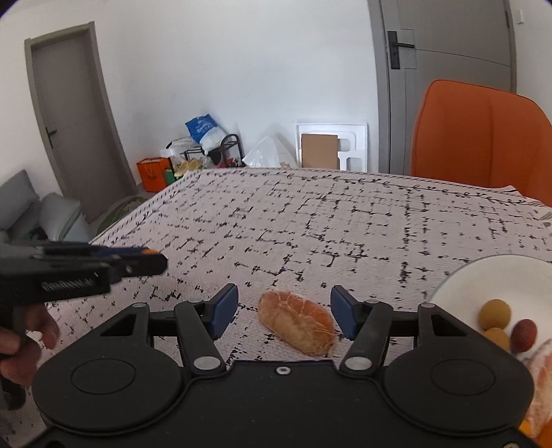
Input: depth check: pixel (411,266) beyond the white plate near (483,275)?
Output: yes
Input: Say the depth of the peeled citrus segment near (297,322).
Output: 17.6 centimetres
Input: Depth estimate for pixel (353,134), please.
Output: 147.0 centimetres
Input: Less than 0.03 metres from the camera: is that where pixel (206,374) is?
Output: no
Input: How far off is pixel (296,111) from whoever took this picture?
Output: 155.3 centimetres
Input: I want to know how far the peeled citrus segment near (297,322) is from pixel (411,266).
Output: 11.9 centimetres
